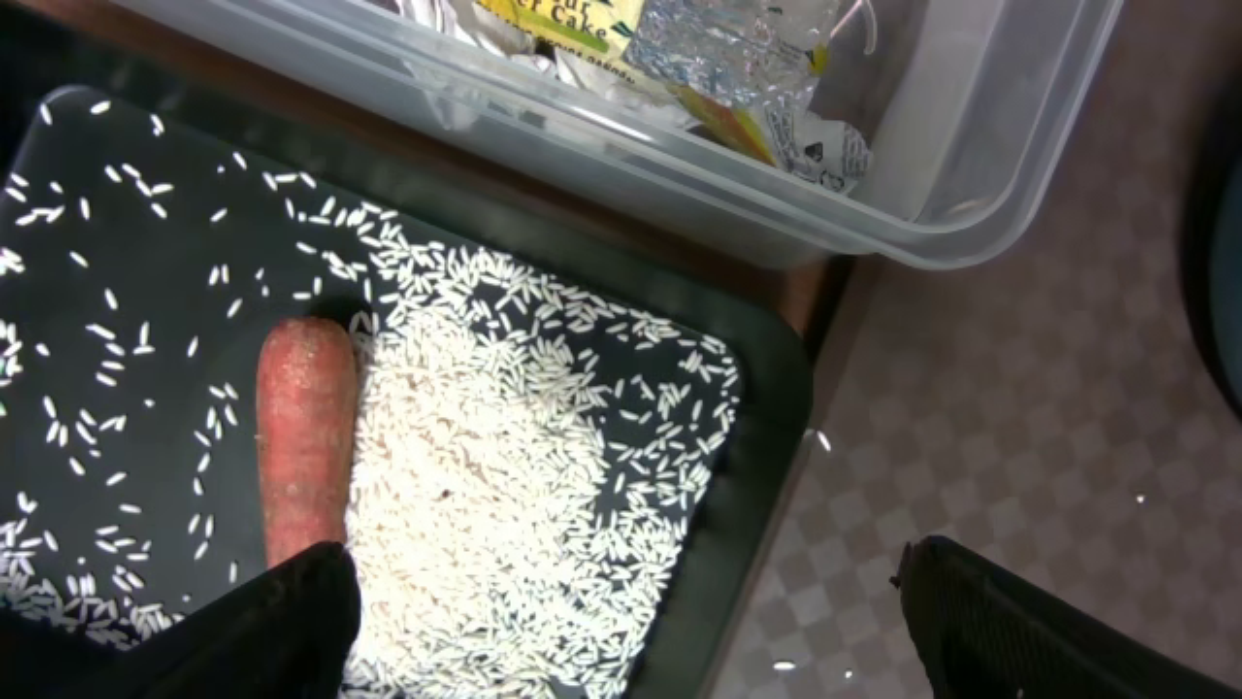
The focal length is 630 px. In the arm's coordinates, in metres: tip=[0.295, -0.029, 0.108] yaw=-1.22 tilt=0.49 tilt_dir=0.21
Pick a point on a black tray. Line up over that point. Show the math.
Black tray: pixel (49, 59)
Going straight down, the gripper lands at: (596, 461)
Offset right in the picture ≈ -0.176 m
Offset up in the picture ≈ 0.127 m
Picture right, in the arm's axes = (cos(yaw), sin(yaw)) = (cos(-1.22), sin(-1.22)) = (0.344, -0.939)
Picture up, in the arm's axes = (-sin(yaw), cos(yaw)) = (0.939, 0.344)
Move = offset right × picture right + offset up × picture up = -0.176 × (0.344, -0.939) + 0.127 × (0.939, 0.344) = (0.059, 0.209) m
New position = tip + move = (0.295, -0.029) + (0.059, 0.209) = (0.354, 0.180) m
Distance to move = √(0.059² + 0.209²) = 0.217 m
Lined up before the move (within 0.02 m)? 0.217 ≥ 0.02, so no
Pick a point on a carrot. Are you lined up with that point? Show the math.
Carrot: pixel (307, 377)
Going straight down, the gripper lands at: (596, 461)
Offset right in the picture ≈ -0.084 m
Offset up in the picture ≈ 0.027 m
Picture right, in the arm's axes = (cos(yaw), sin(yaw)) = (cos(-1.22), sin(-1.22)) = (0.344, -0.939)
Picture up, in the arm's axes = (-sin(yaw), cos(yaw)) = (0.939, 0.344)
Move = offset right × picture right + offset up × picture up = -0.084 × (0.344, -0.939) + 0.027 × (0.939, 0.344) = (-0.004, 0.088) m
New position = tip + move = (0.295, -0.029) + (-0.004, 0.088) = (0.291, 0.059) m
Distance to move = √((-0.004)² + 0.088²) = 0.088 m
Lined up (within 0.02 m)? 0.088 ≥ 0.02, so no
